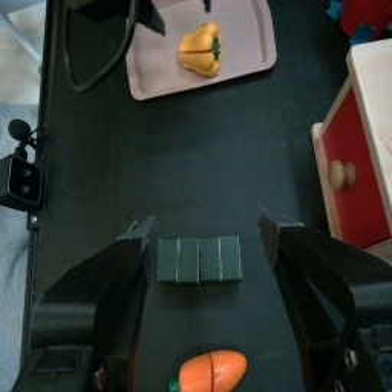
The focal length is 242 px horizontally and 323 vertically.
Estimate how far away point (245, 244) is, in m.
0.287
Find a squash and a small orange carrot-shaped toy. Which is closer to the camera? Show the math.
Squash: pixel (199, 48), depth ≈ 33.6 cm
Small orange carrot-shaped toy: pixel (210, 374), depth ≈ 22.6 cm
Compare the depths: 22.6 < 33.6
Answer: small orange carrot-shaped toy
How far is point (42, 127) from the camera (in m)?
0.357
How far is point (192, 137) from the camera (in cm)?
33.4
